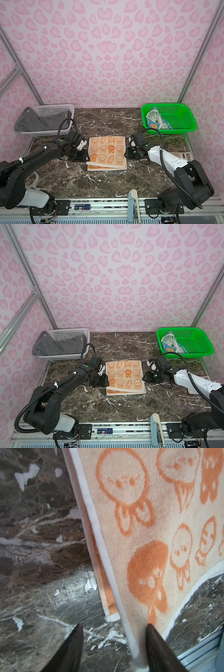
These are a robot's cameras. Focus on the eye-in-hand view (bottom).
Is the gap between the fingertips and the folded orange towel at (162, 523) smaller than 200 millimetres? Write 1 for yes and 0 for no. 1
